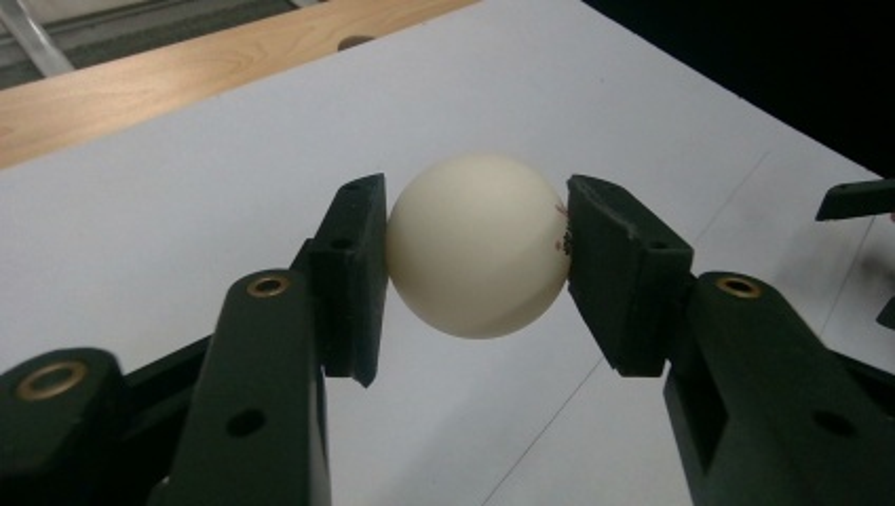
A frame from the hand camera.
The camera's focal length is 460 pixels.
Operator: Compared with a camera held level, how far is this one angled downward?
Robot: About 53 deg.
